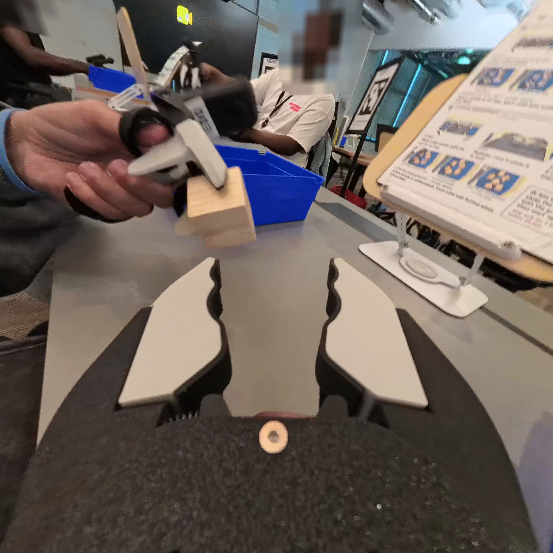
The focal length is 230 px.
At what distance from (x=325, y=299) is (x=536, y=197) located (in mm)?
293

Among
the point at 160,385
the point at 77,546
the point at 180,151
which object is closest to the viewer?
the point at 77,546

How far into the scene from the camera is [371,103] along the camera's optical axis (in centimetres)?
112.0

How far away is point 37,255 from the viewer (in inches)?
10.46

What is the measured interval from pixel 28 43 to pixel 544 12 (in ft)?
7.522

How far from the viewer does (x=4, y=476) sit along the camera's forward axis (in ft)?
0.562

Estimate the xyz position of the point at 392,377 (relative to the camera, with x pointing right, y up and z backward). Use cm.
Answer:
(3.3, -2.8, -6.6)

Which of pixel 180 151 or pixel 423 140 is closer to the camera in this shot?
pixel 180 151

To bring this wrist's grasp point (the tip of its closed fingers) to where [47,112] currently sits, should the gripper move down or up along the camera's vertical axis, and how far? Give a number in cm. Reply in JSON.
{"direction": "up", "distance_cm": 11.8}

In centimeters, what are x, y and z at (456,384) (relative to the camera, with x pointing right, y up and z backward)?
(5.0, -3.0, -6.4)

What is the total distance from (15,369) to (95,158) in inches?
8.98

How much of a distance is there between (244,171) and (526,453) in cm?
65.7

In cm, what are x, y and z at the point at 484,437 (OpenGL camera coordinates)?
(4.8, -3.7, -5.3)

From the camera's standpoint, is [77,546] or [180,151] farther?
[180,151]

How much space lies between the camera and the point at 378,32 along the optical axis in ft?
15.463

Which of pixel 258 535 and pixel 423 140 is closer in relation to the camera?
pixel 258 535

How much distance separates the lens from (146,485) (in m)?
0.043

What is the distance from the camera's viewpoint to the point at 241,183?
0.523ft

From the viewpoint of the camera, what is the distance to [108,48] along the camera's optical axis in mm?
3215

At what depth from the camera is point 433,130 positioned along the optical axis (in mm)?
396

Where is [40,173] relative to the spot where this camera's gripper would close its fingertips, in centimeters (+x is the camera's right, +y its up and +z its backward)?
(-20.0, 7.8, -5.4)

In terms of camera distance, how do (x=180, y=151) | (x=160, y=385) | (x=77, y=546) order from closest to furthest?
(x=77, y=546)
(x=160, y=385)
(x=180, y=151)

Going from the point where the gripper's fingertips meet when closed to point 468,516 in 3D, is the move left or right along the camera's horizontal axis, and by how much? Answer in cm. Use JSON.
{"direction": "right", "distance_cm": 3.3}

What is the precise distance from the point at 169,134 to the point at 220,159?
0.175 feet

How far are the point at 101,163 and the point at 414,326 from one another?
27.4cm

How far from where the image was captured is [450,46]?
394.9cm

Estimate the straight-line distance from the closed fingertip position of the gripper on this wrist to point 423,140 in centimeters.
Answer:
42.7
